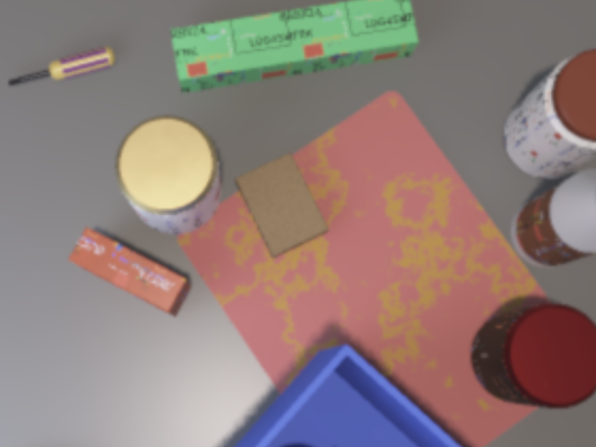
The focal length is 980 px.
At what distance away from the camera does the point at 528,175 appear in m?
0.828

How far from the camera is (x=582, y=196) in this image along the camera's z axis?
677 mm

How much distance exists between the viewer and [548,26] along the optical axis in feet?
2.782

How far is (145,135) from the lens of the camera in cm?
70.2

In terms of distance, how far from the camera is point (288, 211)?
2.591 feet
